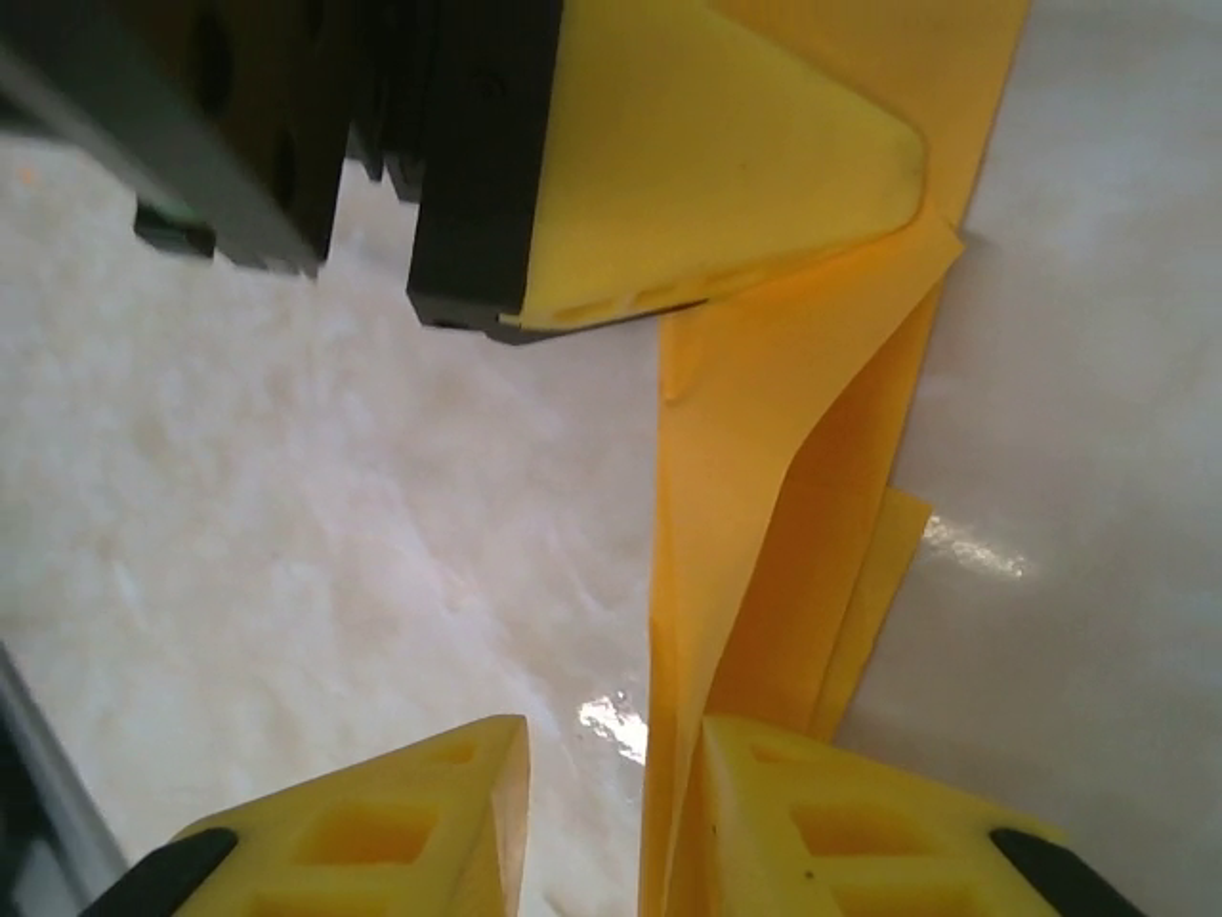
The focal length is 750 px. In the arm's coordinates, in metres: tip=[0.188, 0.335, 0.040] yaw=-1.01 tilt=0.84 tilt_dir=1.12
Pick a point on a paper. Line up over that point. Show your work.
Paper: at (802, 440)
Going straight down, the gripper lands at: (718, 726)
Error right in the image ≈ 0.019 m
Error up in the image ≈ 0.042 m
Image right, in the arm's axes = (cos(yaw), sin(yaw)) = (cos(-1.01), sin(-1.01)) = (0.532, -0.847)
Image up, in the arm's axes = (-sin(yaw), cos(yaw)) = (0.847, 0.532)
Move = error right * image right + error up * image up = 0.019 * (0.532, -0.847) + 0.042 * (0.847, 0.532) = (0.046, 0.006) m
Target = tip + move = (0.188, 0.335) + (0.046, 0.006) = (0.234, 0.341) m
Distance to move = sqrt(0.046^2 + 0.006^2) = 0.046 m
Lined up already (within 0.02 m)? 0.046 >= 0.02, so no
